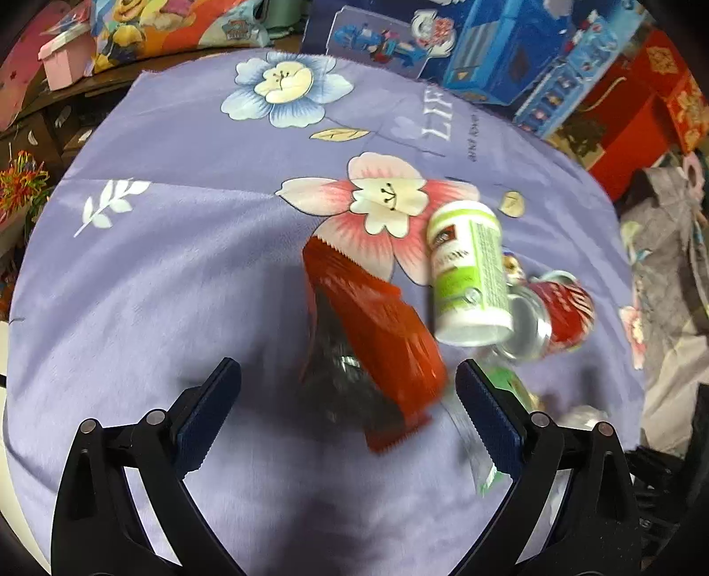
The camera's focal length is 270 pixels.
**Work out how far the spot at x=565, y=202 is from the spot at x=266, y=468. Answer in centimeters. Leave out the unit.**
49.2

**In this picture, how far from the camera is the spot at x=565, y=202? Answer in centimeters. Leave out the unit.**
31.3

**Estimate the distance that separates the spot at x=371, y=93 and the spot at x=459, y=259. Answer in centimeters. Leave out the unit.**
22.8

